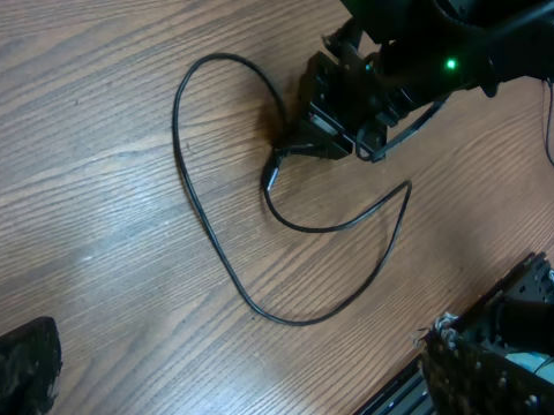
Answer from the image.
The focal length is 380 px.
the surface at (397,28) observed depth ... 267 mm
viewer distance to the surface at (103,234) ... 326 mm
depth of the surface at (218,372) ... 362 mm
the surface at (375,113)/the surface at (334,208) farther from lens ... The surface at (334,208)
the surface at (486,271) camera depth ... 565 mm
the surface at (292,172) depth ... 428 mm
